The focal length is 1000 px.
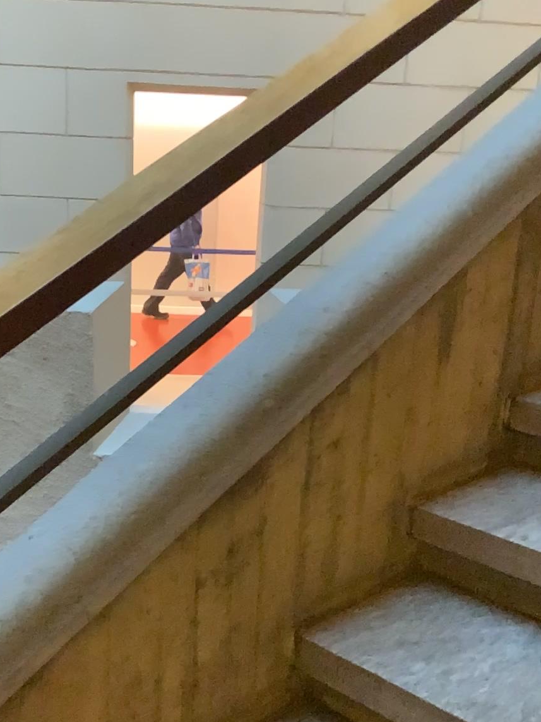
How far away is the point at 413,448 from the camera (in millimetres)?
1886

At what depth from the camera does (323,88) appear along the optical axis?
5.26 ft

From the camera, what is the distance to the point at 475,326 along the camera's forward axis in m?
1.97

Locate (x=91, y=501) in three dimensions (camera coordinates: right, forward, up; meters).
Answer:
(-0.28, 1.54, -0.22)

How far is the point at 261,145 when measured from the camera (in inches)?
59.5

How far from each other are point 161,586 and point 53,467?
260mm

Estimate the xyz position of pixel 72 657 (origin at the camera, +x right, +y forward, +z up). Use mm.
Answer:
(-273, 1343, -408)

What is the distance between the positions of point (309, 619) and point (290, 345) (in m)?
0.48

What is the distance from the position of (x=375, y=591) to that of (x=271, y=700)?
29 cm

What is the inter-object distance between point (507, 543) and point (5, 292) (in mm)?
1009

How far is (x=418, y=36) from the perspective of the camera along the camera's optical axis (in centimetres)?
175

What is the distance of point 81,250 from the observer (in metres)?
1.32

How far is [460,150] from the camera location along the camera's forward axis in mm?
2220

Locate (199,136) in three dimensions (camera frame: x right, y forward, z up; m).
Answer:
(-0.11, 1.53, 0.34)

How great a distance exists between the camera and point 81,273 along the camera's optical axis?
4.27 ft

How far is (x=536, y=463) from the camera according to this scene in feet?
6.83

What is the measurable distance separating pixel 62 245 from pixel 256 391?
47cm
